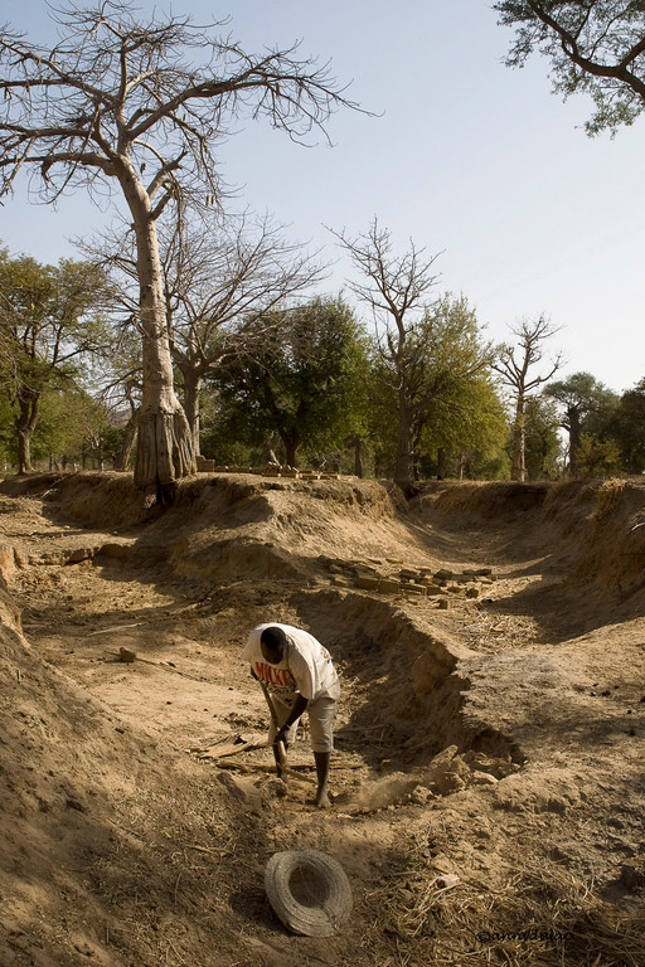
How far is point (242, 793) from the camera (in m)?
4.219
